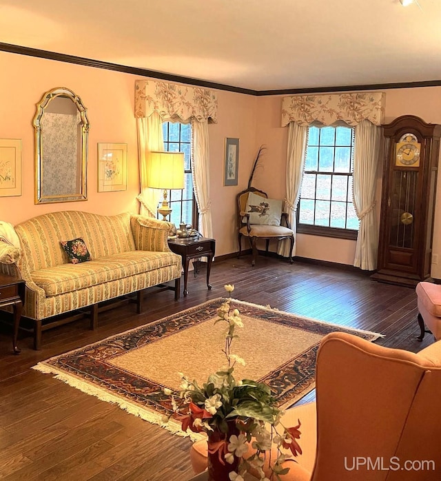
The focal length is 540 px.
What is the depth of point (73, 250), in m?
4.91
